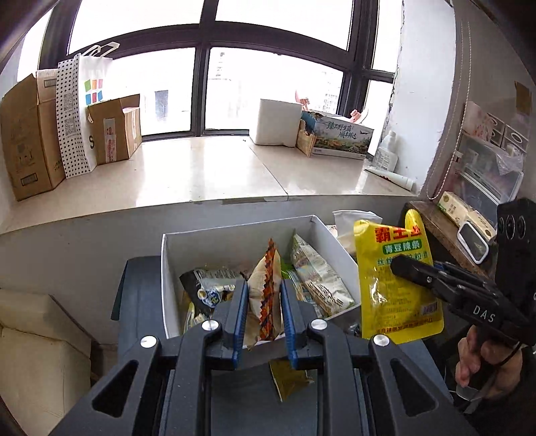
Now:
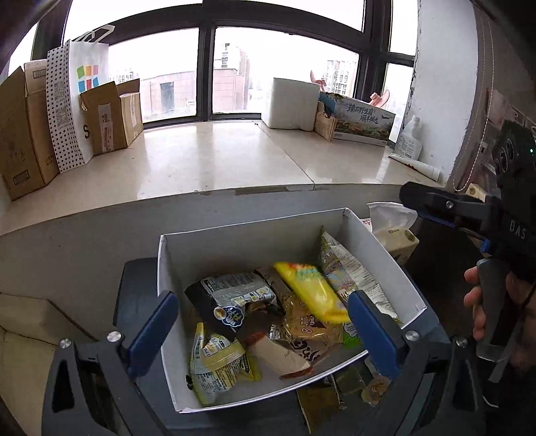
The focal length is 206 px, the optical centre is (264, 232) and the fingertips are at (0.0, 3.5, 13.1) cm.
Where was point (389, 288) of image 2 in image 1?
[348, 280]
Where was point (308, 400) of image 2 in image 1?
[279, 372]
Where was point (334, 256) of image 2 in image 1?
[303, 253]
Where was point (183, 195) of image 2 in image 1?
[179, 203]
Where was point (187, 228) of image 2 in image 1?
[183, 229]
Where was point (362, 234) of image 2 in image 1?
[327, 237]
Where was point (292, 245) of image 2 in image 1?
[269, 244]
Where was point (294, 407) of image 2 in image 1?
[268, 377]
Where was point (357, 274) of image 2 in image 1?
[321, 268]
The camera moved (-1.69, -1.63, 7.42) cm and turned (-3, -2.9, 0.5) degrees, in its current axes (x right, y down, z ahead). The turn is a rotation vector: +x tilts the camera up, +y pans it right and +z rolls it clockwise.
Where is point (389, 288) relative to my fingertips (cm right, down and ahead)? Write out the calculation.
Match in image 1: (348, 280)
Lens distortion: too large to triangulate
Depth by eye ~ 24.6 cm
Right of the camera ~ 17.7 cm
Down from the camera ~ 7.9 cm
From the fingertips = (right, down, depth) - fingertips = (17.7, 7.9, 24.6) - (0.0, 3.5, 13.1) = (17.7, 4.4, 11.5) cm
If I closed now, would that point be between the fingertips? no
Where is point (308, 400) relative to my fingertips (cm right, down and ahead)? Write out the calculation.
Match in image 1: (279, 372)
Lens distortion: too large to triangulate
Depth by eye ~ 18.9 cm
Right of the camera ~ 5.5 cm
Down from the camera ~ 20.9 cm
From the fingertips = (right, down, depth) - fingertips = (5.5, 20.9, 18.9) - (0.0, 3.5, 13.1) = (5.5, 17.4, 5.8) cm
If I closed now, would that point be between the fingertips? no
